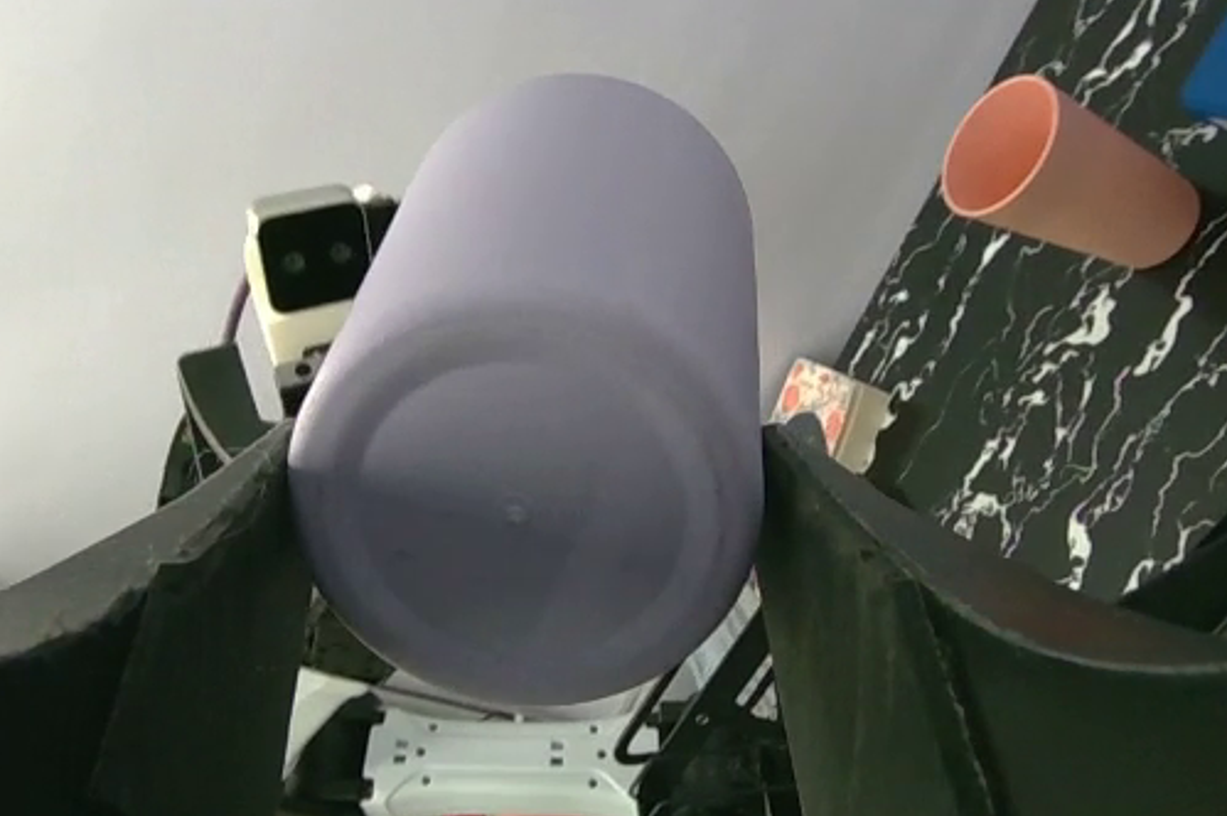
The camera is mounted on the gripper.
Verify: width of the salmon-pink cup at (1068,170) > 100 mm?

no

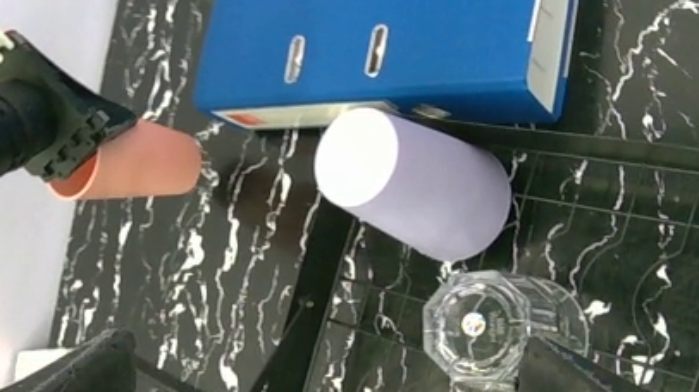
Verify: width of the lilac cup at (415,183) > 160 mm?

no

